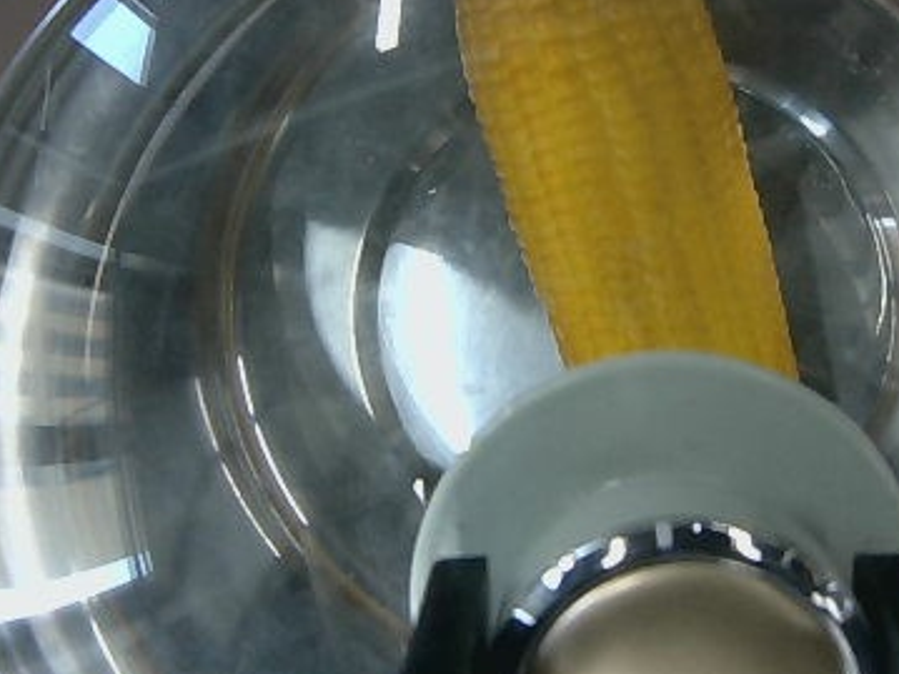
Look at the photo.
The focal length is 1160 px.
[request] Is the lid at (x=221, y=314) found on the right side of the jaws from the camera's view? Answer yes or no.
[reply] No.
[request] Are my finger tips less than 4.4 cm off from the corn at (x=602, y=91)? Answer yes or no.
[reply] No.
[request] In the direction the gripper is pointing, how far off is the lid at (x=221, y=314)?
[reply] 3.3 in.
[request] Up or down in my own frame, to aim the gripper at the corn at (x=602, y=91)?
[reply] Up.
